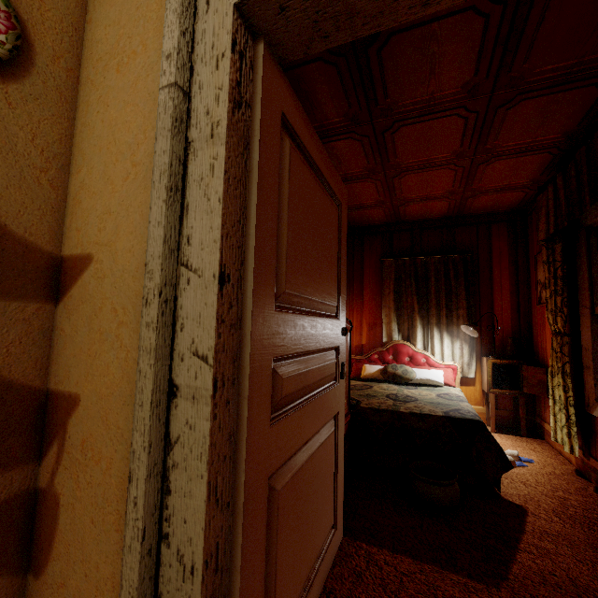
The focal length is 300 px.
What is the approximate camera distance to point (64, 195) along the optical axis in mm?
1033

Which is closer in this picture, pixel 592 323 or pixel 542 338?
pixel 592 323

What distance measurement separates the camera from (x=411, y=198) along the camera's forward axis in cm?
385

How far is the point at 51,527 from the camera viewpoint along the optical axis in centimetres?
90

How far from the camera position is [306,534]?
121 cm

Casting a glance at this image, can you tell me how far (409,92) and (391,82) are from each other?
17 centimetres

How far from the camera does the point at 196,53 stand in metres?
0.86

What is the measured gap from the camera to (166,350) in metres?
0.78

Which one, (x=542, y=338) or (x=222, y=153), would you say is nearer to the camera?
(x=222, y=153)

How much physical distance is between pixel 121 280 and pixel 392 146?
2.70 meters

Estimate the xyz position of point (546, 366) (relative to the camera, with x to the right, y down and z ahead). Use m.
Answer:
(2.85, 0.78, 3.45)

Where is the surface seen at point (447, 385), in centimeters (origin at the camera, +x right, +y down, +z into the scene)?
(191, 111, 385)

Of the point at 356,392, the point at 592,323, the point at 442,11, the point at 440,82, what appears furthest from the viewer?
the point at 356,392

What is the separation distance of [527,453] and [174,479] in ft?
12.3

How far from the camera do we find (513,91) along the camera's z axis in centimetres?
210

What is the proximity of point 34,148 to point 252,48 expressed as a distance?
0.76 m

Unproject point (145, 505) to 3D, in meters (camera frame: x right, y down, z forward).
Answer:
(-0.37, 0.50, 0.73)

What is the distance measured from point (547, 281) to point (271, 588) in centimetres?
341

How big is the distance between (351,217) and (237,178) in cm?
394

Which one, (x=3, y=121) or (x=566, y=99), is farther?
(x=566, y=99)

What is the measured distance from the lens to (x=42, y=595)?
889mm

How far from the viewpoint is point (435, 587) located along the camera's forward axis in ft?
4.75

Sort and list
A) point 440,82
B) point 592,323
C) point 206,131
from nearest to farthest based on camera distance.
point 206,131
point 440,82
point 592,323
